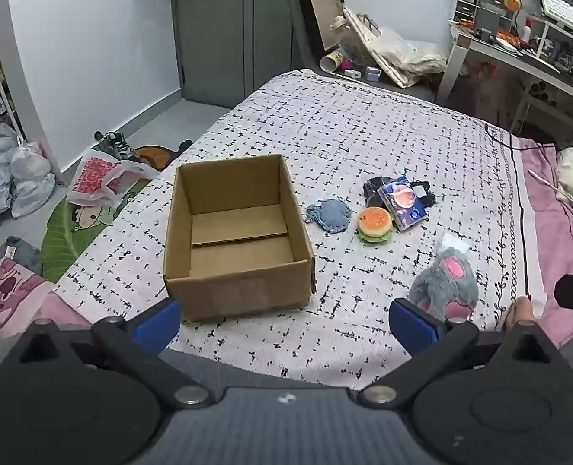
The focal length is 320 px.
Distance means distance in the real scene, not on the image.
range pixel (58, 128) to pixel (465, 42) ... 1.514 m
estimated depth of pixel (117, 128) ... 1.386 m
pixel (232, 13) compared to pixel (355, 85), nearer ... Pixel (355, 85)
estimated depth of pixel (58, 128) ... 1.070 m
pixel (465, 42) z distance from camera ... 0.645 m
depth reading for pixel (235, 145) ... 0.616 m
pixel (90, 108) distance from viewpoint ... 1.191 m
